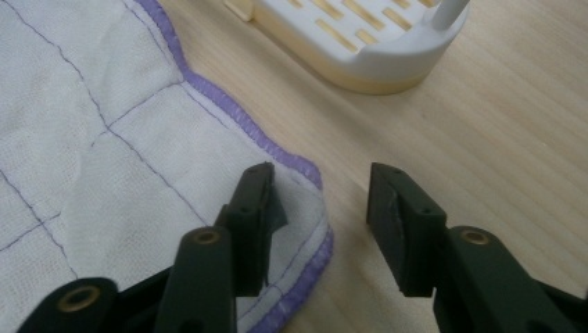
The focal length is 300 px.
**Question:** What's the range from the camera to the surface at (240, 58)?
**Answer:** about 0.136 meters

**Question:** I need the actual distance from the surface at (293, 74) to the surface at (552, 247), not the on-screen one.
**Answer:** about 0.123 meters

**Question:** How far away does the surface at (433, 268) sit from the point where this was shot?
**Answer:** about 0.072 meters

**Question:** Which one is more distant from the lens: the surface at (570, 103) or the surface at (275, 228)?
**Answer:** the surface at (570, 103)

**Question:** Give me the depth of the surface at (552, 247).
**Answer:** about 0.112 meters

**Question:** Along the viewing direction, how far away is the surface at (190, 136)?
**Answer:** about 0.123 meters

